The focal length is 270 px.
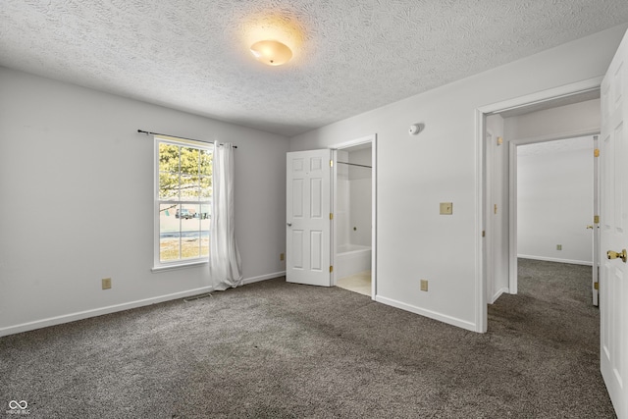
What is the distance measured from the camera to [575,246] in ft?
18.9

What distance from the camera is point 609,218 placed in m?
1.67

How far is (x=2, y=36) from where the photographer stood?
206cm

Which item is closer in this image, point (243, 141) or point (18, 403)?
point (18, 403)

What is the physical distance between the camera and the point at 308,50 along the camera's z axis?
2227 millimetres

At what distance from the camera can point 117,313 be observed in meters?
3.07

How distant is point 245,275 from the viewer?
4336 millimetres

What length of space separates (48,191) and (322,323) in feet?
9.99

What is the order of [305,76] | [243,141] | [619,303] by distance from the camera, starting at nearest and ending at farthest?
[619,303] < [305,76] < [243,141]

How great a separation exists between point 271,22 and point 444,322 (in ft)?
10.1

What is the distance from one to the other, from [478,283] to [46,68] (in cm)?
448

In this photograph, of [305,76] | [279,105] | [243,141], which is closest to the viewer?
[305,76]

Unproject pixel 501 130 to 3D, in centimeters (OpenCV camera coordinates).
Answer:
(260, -109, 380)

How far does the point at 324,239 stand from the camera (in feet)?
13.7

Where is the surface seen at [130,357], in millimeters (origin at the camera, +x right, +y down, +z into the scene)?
(-1437, 1163, 2152)

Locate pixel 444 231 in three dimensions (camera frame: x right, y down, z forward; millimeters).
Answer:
(1364, 225, 2855)

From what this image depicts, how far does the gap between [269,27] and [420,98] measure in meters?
1.89

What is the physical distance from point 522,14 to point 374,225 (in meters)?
2.36

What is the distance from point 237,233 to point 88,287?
1.86 meters

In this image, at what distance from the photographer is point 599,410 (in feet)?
5.08

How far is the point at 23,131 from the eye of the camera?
262 centimetres

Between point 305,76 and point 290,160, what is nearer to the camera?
point 305,76

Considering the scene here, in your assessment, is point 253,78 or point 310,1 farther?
point 253,78
